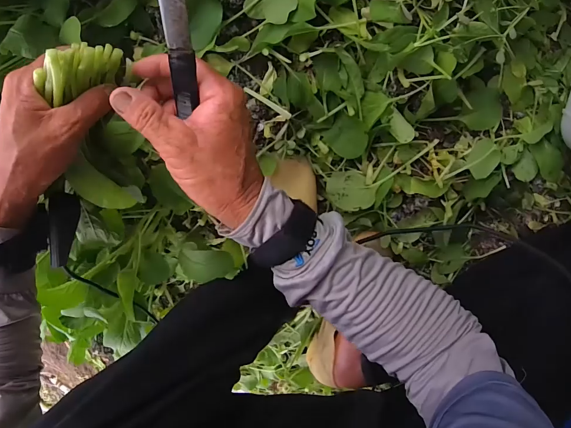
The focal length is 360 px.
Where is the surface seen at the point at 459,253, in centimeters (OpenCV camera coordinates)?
(26.1, 6.1, 49.1)

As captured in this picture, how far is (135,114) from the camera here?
0.753 feet

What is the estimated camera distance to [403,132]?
400mm

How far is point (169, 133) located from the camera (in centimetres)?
23.6

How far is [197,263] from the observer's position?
407 mm

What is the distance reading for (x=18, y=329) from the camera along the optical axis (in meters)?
0.250

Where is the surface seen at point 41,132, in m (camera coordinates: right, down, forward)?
(-0.164, -0.055, 0.200)

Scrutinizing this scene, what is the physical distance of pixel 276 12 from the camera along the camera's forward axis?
14.08 inches

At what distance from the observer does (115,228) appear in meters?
0.348

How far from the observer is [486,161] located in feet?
1.266

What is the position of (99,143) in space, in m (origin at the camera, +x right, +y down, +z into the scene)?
(-0.169, -0.065, 0.295)

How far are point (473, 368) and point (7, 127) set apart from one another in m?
0.400

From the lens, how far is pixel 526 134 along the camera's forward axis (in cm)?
38.2
